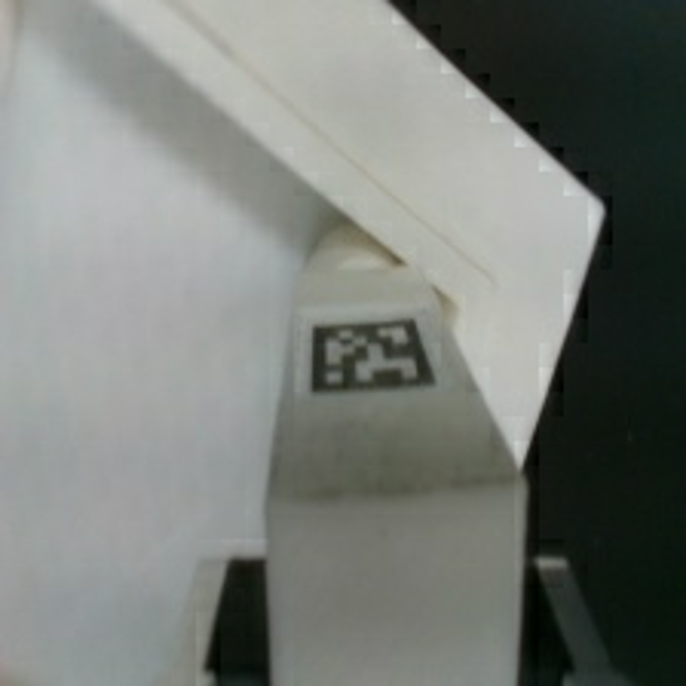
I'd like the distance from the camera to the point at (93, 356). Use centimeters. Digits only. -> 14
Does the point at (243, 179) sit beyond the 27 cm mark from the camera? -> No.
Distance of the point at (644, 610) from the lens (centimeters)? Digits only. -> 17
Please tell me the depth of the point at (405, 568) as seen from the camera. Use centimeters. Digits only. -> 6
